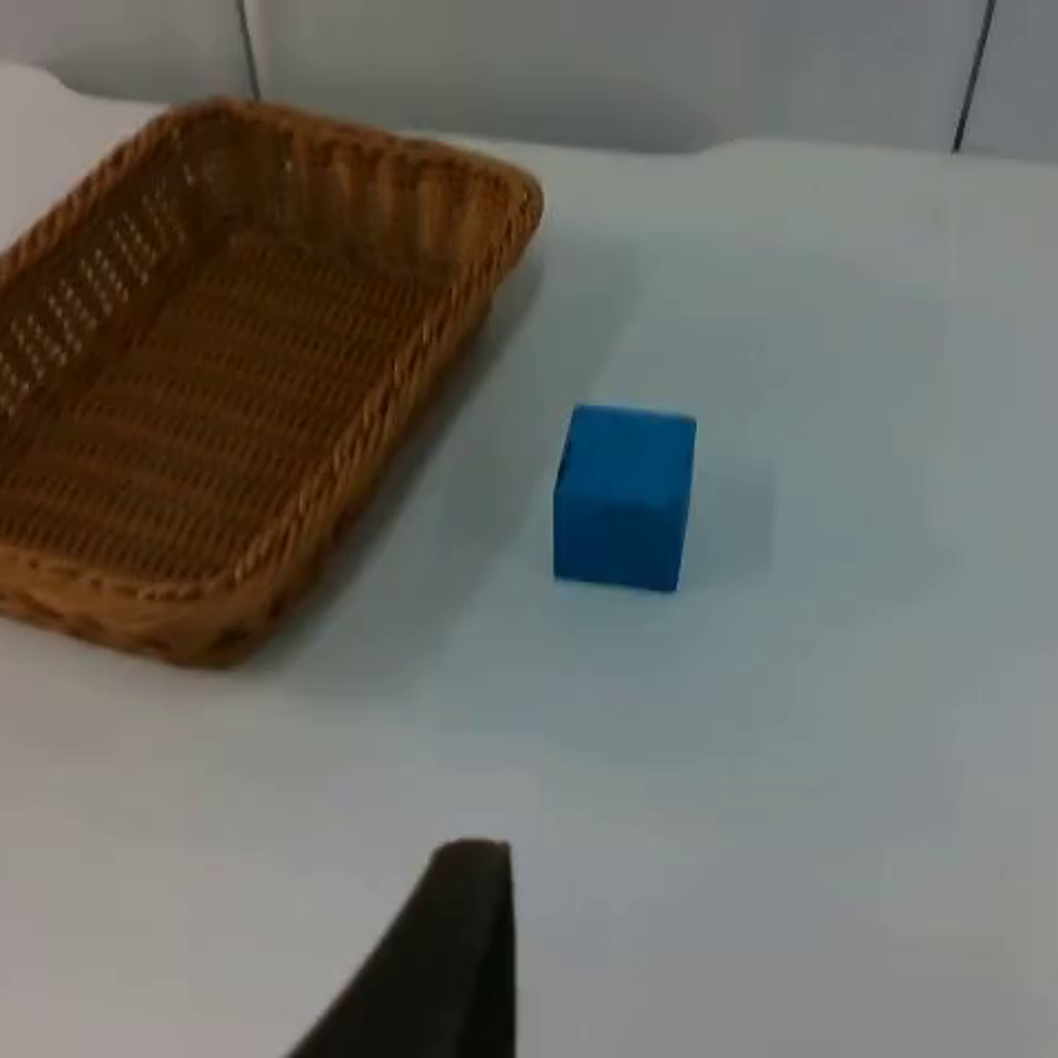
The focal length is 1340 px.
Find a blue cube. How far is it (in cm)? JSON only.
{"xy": [624, 497], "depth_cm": 49.3}
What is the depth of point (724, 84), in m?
0.730
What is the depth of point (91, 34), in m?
0.775
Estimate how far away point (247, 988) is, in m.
0.418
